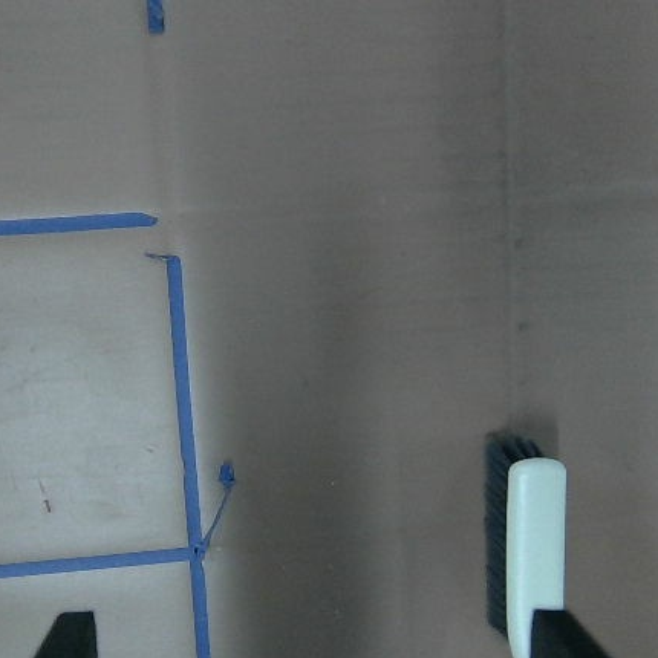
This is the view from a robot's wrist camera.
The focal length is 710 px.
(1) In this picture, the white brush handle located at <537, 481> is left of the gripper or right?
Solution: Right.
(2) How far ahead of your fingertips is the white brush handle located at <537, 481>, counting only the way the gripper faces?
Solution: 30.5 cm.
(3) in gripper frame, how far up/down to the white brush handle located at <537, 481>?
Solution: 5.0 cm down.
